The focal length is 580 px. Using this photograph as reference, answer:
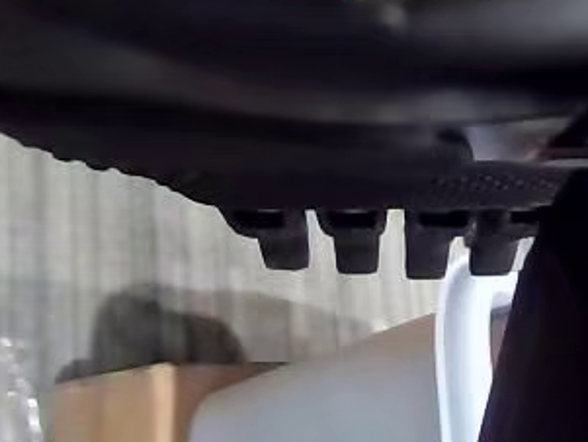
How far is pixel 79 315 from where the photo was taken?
722 mm

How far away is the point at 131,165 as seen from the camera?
0.245ft

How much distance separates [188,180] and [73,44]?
1.12 inches

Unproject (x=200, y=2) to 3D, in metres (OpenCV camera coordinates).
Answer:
(-0.007, -0.017, 0.053)

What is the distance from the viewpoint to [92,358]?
715mm

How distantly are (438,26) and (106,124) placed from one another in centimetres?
3.4

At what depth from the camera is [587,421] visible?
0.05m

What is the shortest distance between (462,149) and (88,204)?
2.500ft

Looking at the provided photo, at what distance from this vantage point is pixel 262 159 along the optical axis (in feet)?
0.23

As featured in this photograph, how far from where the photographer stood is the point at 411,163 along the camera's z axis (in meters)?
0.07

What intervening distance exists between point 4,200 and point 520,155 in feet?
2.39

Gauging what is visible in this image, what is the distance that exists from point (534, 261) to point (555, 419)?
0.68 inches

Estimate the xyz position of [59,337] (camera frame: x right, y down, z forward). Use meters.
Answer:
(-0.263, 0.135, 0.700)

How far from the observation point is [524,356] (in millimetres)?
56

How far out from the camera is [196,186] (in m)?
0.09

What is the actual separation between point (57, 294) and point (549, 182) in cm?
71.8

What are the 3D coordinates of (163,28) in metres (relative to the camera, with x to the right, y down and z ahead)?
(-0.011, -0.016, 0.054)

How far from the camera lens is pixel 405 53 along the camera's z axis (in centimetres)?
5.1
